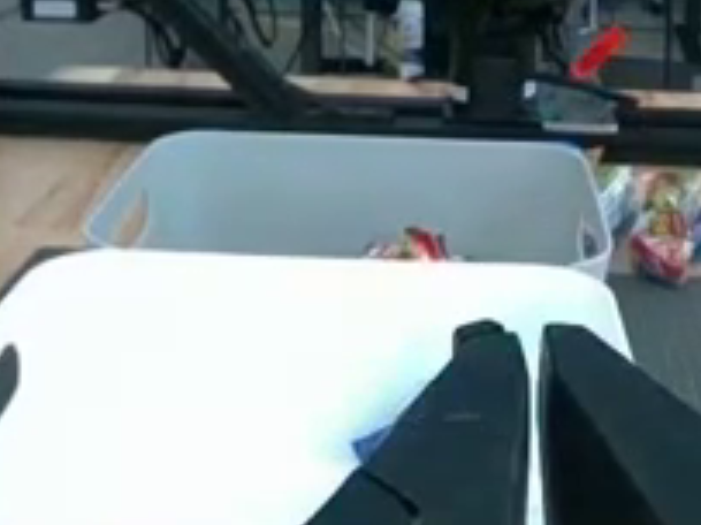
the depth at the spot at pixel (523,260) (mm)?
~527 millimetres
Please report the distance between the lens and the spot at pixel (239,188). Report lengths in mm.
~528 millimetres
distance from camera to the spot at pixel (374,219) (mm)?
~527 millimetres
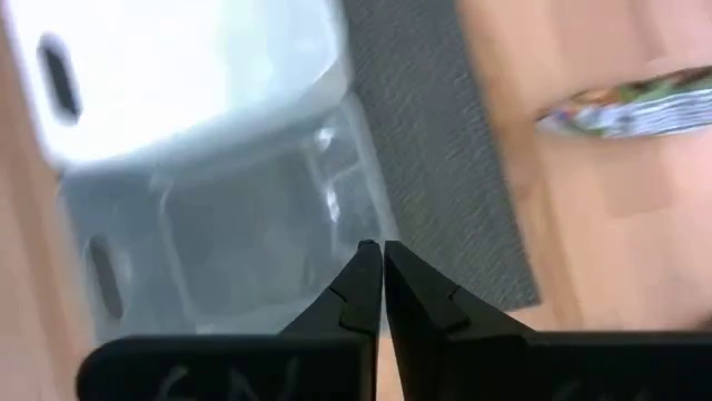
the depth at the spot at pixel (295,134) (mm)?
~276 millimetres
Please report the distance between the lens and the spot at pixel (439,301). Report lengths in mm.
~70 millimetres
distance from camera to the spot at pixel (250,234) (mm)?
~284 millimetres
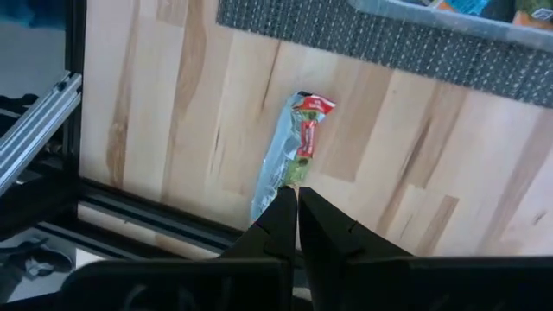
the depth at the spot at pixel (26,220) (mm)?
~242 millimetres
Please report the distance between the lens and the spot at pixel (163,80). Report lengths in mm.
~256 millimetres
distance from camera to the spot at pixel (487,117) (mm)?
~216 millimetres
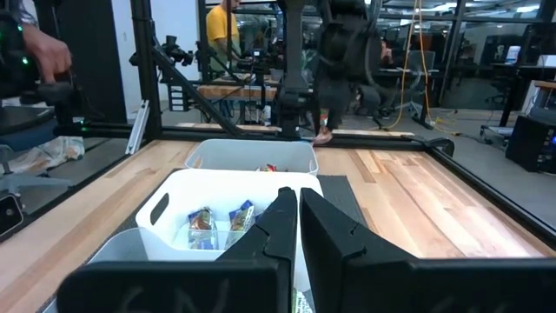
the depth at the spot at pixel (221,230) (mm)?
~384 millimetres
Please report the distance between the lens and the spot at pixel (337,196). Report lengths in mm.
~501 millimetres
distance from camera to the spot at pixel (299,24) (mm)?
~640 millimetres
